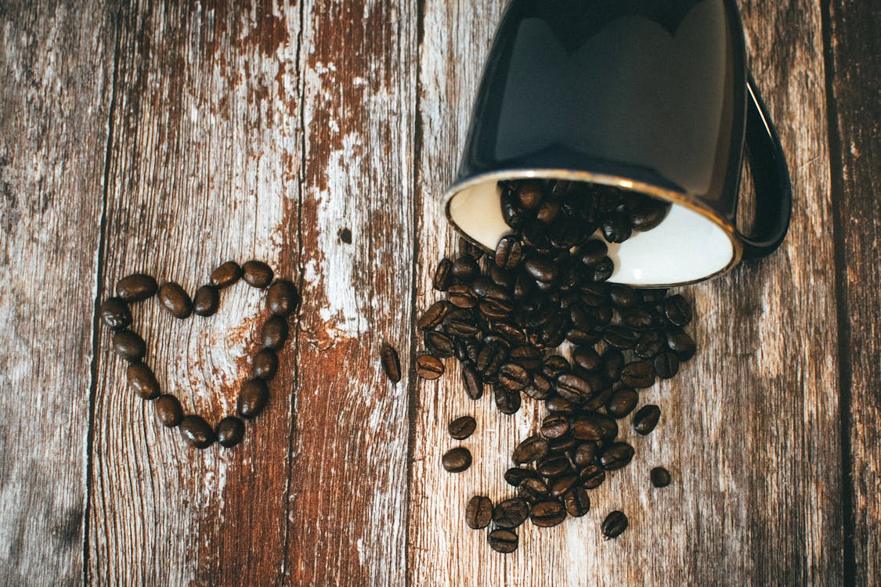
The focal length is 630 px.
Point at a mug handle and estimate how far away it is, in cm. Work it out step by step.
Pixel: (766, 179)
Edge pixels: (752, 74), (770, 252)
Size in pixels = √((770 − 752)² + (252 − 74)²) = 179 px
Real size ≈ 5.5 cm
Depth = focal length × real size ÷ size in pixels = 630 × 5.5 ÷ 179 = 19.4 cm
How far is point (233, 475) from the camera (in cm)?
21.9
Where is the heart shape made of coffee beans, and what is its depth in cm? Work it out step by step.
Pixel: (203, 306)
Edge pixels: (113, 343), (283, 343)
Size in pixels = 283 − 113 = 170 px
Real size ≈ 6.0 cm
Depth = focal length × real size ÷ size in pixels = 630 × 6.0 ÷ 170 = 22.2 cm
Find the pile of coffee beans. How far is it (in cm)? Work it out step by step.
Pixel: (545, 319)
Edge pixels: (548, 525), (564, 182)
Size in pixels = √((564 − 548)² + (525 − 182)²) = 343 px
Real size ≈ 11.7 cm
Depth = focal length × real size ÷ size in pixels = 630 × 11.7 ÷ 343 = 21.5 cm
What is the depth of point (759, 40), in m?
0.236
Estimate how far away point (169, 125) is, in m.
0.233
